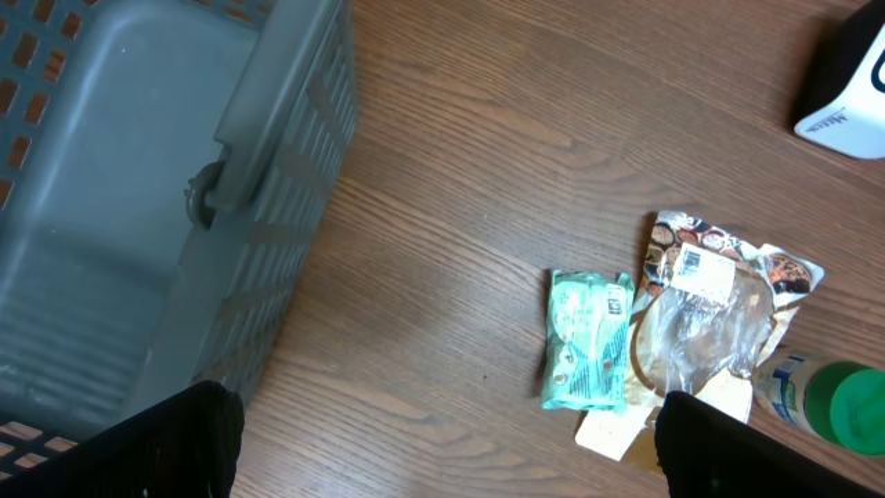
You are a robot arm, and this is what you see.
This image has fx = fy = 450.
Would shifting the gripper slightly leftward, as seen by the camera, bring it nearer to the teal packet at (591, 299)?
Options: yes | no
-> no
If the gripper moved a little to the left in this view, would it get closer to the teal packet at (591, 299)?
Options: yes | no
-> no
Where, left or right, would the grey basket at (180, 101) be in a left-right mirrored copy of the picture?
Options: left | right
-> right
